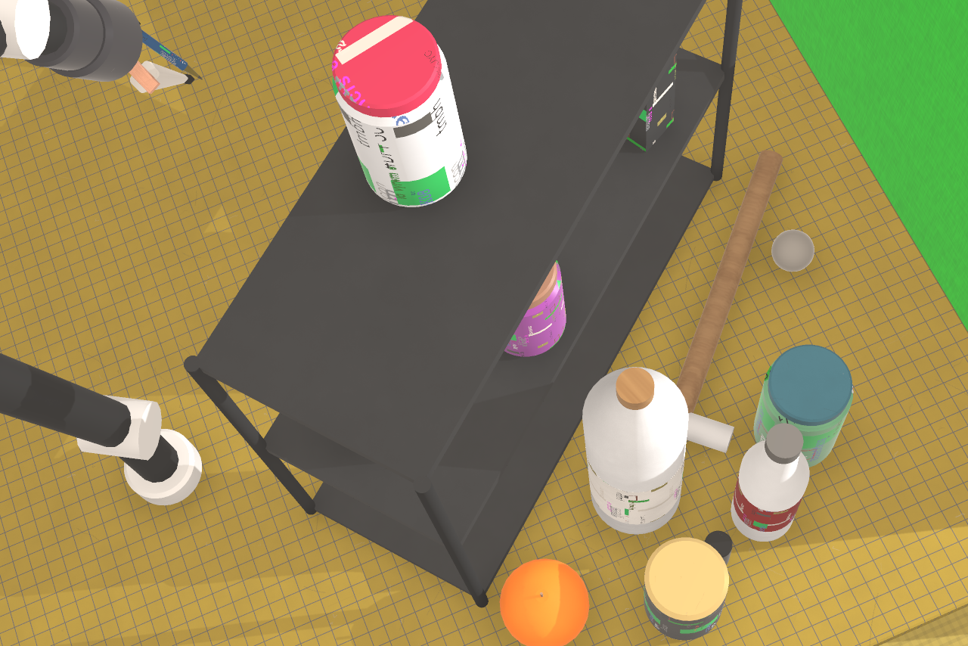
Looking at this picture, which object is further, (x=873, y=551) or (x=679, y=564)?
(x=873, y=551)

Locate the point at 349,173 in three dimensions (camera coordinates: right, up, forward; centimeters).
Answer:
(-10.2, 11.4, 110.5)

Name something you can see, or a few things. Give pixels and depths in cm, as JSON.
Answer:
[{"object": "bottle", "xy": [635, 448], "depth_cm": 117.7}]

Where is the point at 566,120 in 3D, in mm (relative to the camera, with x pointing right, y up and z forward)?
(63, 154, 1104)

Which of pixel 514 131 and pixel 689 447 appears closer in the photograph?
pixel 514 131

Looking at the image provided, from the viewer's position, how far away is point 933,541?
1376 mm

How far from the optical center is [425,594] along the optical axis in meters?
1.404

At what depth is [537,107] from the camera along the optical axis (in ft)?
3.644

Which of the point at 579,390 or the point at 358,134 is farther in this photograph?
the point at 579,390

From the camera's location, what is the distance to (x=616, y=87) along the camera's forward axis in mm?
1110

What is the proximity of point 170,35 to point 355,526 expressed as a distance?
24.86 inches

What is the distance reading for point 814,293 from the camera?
148.0 centimetres

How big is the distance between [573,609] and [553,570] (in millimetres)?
39

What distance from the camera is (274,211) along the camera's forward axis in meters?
1.576

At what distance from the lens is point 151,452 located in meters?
1.343

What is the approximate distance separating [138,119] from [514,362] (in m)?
0.625

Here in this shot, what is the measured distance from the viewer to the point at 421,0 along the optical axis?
5.442 ft

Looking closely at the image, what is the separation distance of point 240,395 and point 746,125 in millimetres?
608
